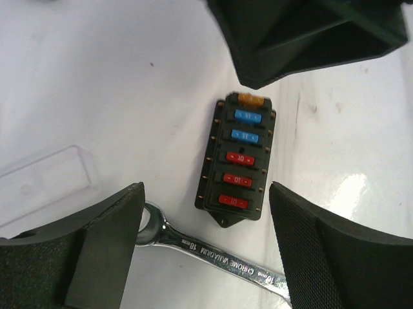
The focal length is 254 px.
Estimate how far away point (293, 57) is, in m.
0.116
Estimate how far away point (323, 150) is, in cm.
21.8
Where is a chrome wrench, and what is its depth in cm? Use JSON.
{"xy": [219, 254], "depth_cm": 19.2}
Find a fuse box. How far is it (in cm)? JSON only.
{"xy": [237, 157], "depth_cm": 18.1}
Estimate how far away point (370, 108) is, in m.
0.227
